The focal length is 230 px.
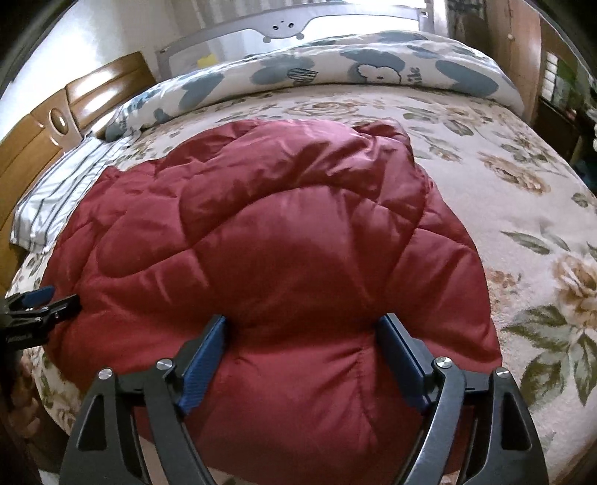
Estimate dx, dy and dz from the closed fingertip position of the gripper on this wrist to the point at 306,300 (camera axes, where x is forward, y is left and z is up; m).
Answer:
(-0.021, 0.000, 0.015)

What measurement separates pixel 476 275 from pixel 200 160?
232mm

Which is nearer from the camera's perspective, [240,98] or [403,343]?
[403,343]

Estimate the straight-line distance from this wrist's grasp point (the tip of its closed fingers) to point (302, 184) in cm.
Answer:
8.0

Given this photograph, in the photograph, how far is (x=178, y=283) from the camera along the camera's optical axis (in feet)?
0.370

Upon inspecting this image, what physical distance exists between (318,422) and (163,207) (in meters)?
0.163

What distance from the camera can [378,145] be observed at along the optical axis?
15.9 centimetres

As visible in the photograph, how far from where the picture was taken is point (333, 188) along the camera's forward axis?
5.19 inches

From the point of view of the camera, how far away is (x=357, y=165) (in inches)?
5.49

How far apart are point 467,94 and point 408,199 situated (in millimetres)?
914

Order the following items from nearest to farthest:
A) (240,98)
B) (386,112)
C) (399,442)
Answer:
1. (399,442)
2. (386,112)
3. (240,98)

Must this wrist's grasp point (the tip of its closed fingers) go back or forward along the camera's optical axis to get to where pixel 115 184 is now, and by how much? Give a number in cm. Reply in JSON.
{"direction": "forward", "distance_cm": 8.1}

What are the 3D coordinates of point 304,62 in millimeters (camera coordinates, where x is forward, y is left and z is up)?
(592, -4, 676)

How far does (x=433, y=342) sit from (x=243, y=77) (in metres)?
0.931

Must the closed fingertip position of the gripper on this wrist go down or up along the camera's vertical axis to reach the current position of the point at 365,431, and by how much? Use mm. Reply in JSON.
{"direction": "down", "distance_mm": 43}

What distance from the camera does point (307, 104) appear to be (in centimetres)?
52.0

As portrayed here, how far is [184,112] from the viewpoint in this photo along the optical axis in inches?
28.68

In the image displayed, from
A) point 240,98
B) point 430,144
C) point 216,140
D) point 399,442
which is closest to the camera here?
point 399,442

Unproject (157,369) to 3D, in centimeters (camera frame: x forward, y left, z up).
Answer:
(6.4, 5.3, -4.1)

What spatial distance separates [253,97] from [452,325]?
0.887m

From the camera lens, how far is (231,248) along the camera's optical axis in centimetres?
11.7

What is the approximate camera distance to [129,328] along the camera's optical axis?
0.105 m

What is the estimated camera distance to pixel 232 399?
0.089 meters

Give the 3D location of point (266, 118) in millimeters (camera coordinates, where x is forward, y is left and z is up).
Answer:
(493, 91, 340)

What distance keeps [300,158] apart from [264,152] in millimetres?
29

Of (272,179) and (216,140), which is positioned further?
(216,140)

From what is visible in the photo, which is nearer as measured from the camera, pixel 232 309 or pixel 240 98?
pixel 232 309
